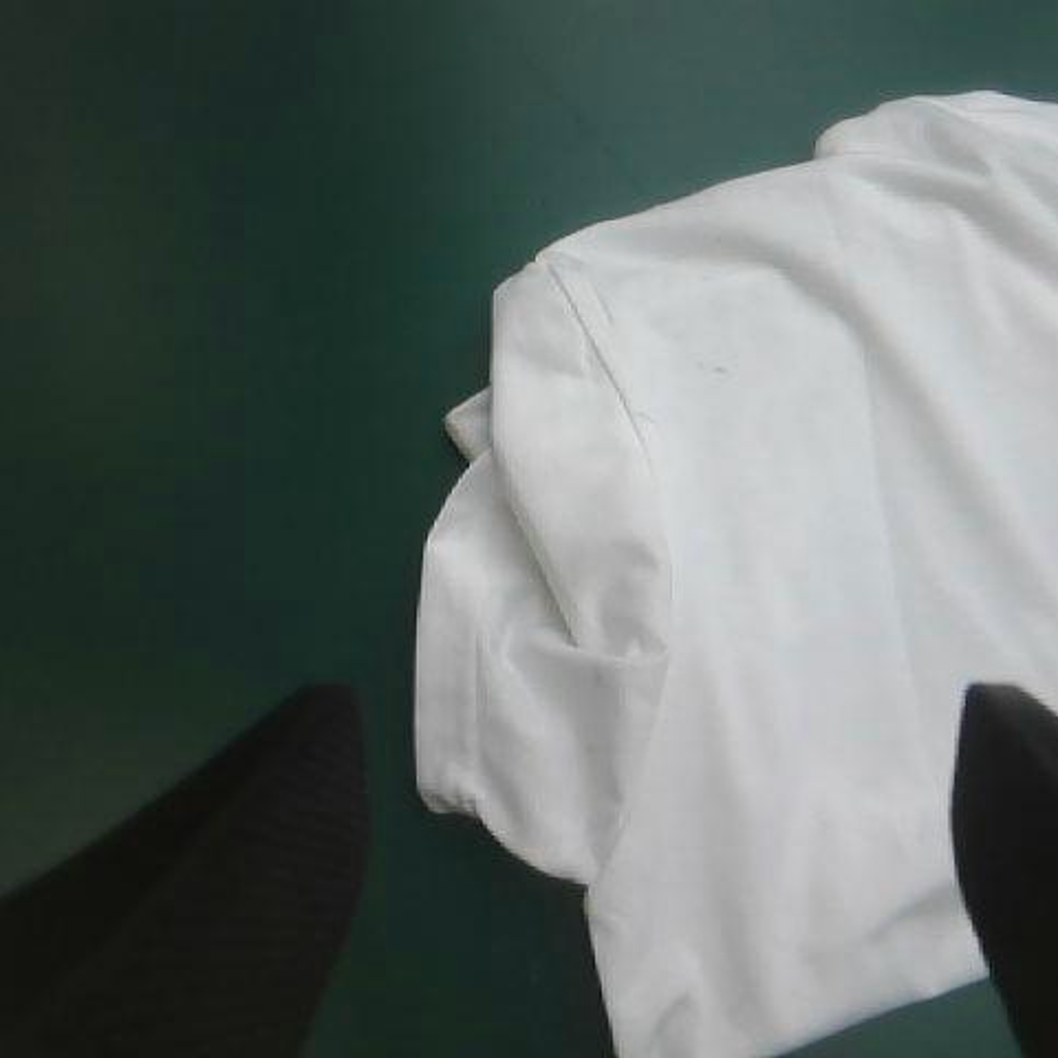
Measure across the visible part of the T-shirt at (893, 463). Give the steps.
True span ≈ 32.9 cm
Opposite edges: (893, 102), (893, 1008)
Span in the image = 1008 - 102 = 906 px
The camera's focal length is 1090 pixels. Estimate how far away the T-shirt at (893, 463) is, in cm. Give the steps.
Depth = focal length · true span / span in the image = 1090 · 32.9 / 906 = 39.6 cm
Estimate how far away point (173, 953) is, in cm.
7.6
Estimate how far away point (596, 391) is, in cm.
38.6
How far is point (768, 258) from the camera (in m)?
0.413
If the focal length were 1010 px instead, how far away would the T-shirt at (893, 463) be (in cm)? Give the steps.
Depth = focal length · true span / span in the image = 1010 · 32.9 / 906 = 36.7 cm
